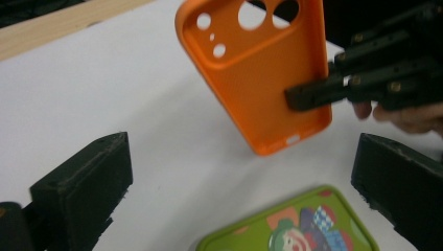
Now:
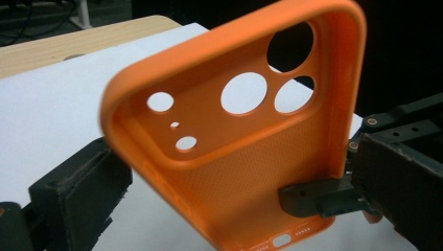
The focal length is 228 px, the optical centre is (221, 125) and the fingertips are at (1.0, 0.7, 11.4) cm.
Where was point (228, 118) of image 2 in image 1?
[243, 32]
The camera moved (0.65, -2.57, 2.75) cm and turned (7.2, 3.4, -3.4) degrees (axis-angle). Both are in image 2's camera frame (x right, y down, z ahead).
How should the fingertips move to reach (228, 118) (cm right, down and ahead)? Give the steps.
Same point in image 1: (243, 32)
Lens distortion: small
Without the rotation = (243, 32) rotated by (-7.2, -3.4, 3.4) degrees = (233, 65)
Parallax in y = 65 − 118 = -53 px
Pixels from centre = 65 − 125 = -60 px
Depth = (focal length × move down − pixels from centre × move ahead) ÷ parallax = (228 × (-2.57) − (-60) × 2.75) ÷ (-53) = (-585.96 − (-165)) ÷ (-53) = -420.96 ÷ (-53) = 7.9 cm
Right of the camera = (x − centre x) × depth ÷ focal length = (228 − 221) × 7.9 ÷ 228 = 0.2 cm
Down from the camera = (y − centre y) × depth ÷ focal length = (118 − 125) × 7.9 ÷ 228 = -0.2 cm
From the fingertips = (right, down, depth) − fingertips = (0.2, -0.2, 7.9) − (1.0, 0.7, 11.4) = (-0.8, -0.9, -3.5) cm
Is that point where the fingertips would close? no
